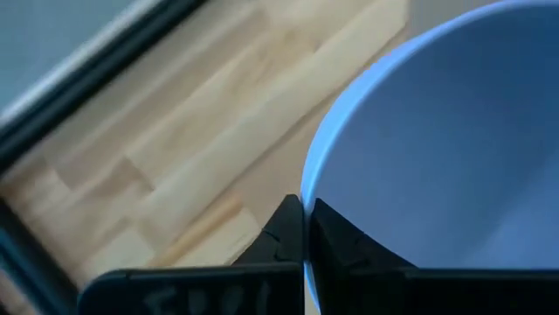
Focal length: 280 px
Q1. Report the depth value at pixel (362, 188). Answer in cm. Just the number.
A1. 11.7

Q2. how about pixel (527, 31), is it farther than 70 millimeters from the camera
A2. yes

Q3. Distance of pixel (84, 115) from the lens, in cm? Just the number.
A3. 24.5

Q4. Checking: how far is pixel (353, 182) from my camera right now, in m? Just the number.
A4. 0.114

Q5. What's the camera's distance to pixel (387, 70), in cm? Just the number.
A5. 8.5

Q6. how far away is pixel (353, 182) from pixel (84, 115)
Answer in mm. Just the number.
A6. 245

